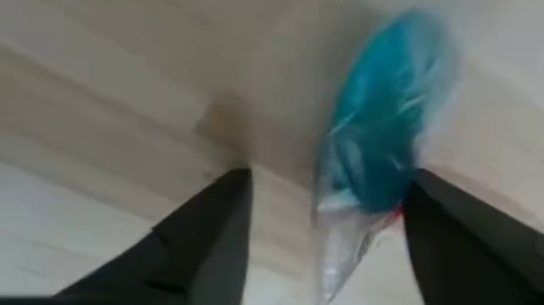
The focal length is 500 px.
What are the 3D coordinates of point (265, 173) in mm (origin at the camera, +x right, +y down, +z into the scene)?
(-1, 4, 107)

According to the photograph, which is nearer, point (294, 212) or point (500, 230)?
point (500, 230)

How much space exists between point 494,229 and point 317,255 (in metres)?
0.06

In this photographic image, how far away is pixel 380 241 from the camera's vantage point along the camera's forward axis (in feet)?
0.40

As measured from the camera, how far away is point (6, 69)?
88 millimetres

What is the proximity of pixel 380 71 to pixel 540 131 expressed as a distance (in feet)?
0.14

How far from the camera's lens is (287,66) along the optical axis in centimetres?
9.1

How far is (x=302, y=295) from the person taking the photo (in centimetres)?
13.5

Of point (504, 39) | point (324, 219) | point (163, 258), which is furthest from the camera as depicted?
point (324, 219)

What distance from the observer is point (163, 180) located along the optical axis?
0.11m

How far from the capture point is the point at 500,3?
0.09 m

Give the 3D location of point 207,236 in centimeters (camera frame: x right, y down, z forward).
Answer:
(-0.9, 1.2, 7.6)

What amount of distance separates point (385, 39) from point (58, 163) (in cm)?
6.8

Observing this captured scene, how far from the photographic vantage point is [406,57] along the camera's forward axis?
8.8 centimetres

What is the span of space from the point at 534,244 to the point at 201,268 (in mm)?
47

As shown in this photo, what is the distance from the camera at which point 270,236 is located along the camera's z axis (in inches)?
4.71

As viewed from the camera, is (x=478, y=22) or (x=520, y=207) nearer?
(x=478, y=22)

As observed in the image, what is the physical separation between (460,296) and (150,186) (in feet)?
0.21

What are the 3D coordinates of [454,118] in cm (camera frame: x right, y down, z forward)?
(3.7, -0.7, 10.1)

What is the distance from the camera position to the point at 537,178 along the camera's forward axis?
0.11m

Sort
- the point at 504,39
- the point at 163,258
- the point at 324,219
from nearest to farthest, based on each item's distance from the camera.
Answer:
the point at 163,258 → the point at 504,39 → the point at 324,219

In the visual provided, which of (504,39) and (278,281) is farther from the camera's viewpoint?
(278,281)

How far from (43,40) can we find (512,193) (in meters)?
0.10
